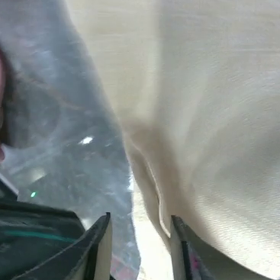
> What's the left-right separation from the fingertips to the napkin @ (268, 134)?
5.3 centimeters right
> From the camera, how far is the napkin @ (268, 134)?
Around 12.1 centimeters
